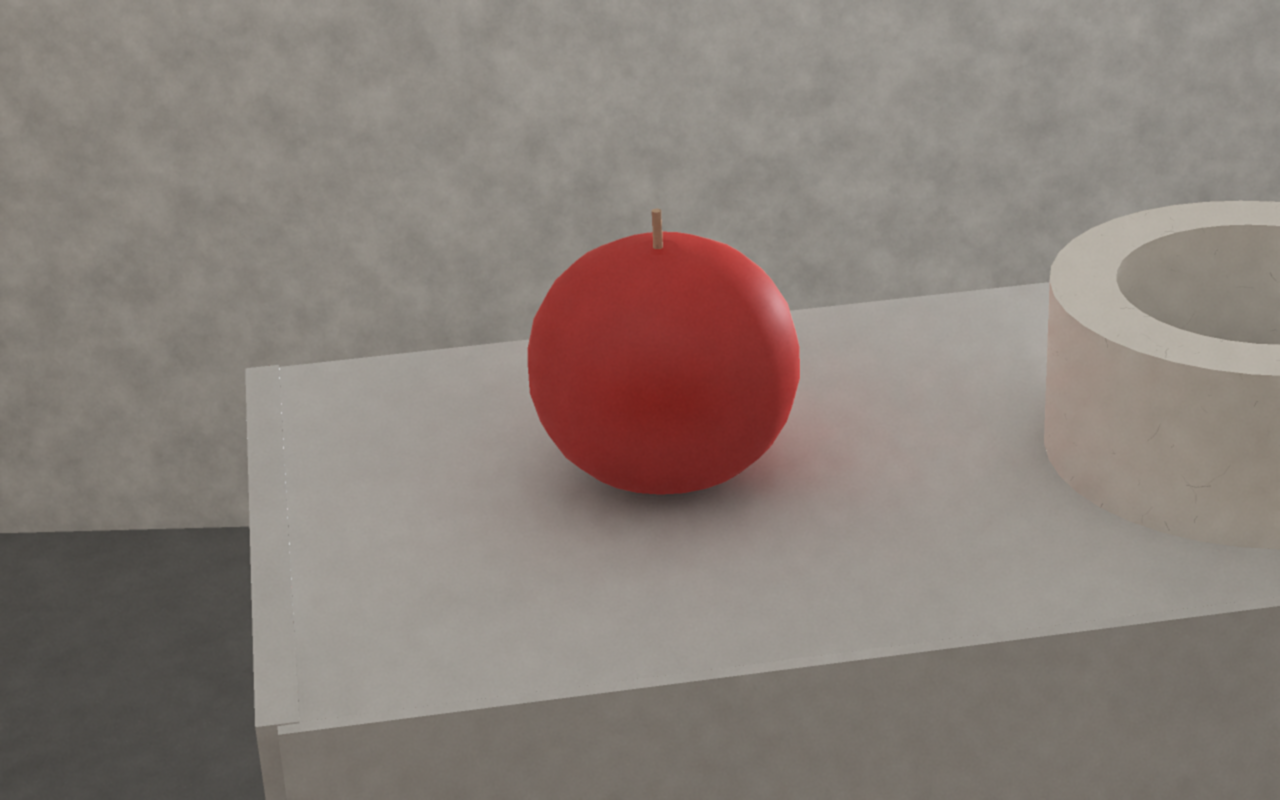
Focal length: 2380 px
**Question:** For this image, determine the depth of the point at <934, 692>.
**Answer:** ~0.563 meters

**Question:** I want the one farther from the camera, the point at <520, 333> or the point at <693, 309>.
**Answer:** the point at <520, 333>

**Question:** Q: distance between the point at <273, 155> and the point at <619, 778>?
**Answer:** ~2.620 meters

**Question:** Which is closer: the point at <273, 155>, the point at <619, 778>?
**Answer:** the point at <619, 778>

